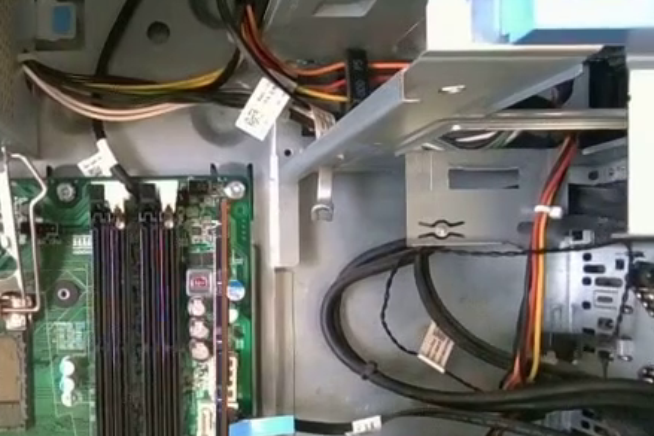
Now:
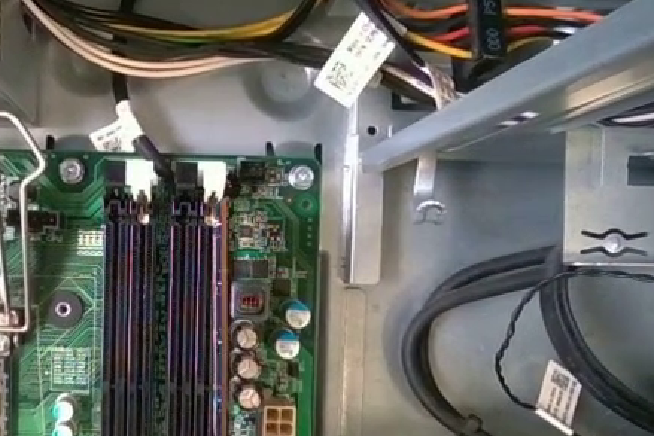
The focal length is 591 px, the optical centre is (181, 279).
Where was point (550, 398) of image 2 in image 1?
[430, 346]
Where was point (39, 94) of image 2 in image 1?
[39, 134]
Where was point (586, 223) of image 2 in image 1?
[421, 217]
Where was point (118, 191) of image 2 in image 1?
[100, 205]
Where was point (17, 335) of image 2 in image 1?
[30, 314]
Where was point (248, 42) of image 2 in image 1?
[191, 92]
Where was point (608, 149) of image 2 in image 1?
[434, 164]
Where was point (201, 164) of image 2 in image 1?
[159, 184]
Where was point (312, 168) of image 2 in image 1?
[243, 183]
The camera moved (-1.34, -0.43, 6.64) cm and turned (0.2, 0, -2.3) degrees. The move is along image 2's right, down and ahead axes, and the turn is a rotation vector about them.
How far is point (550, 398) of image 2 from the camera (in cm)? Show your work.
Match in image 1: (430, 346)
Lens distortion: small
With the camera's turn undone = (430, 346) rotated by (-0.2, 0, 2.3) degrees = (427, 358)
Shift in x = 427 - 550 = -123 px
Pixels from centre = 427 - 181 = 246 px
Depth = (focal length * move right - pixels from centre * move ahead) / shift = (591 * (-1.34) - 246 * 6.64) / (-123) = (-791.94 - 1633.44) / (-123) = -2425.38 / (-123) = 19.7 cm
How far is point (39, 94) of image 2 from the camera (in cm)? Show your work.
Match in image 1: (39, 134)
Lens distortion: small
With the camera's turn undone = (39, 134) rotated by (-0.2, 0, 2.3) degrees = (45, 131)
Shift in y = 131 - 94 = 37 px
Pixels from centre = 131 - 279 = -148 px
Depth = (focal length * move down - pixels from centre * move ahead) / shift = (591 * (-0.43) - (-148) * 6.64) / 37 = (-254.13 - (-982.72)) / 37 = 728.59 / 37 = 19.7 cm
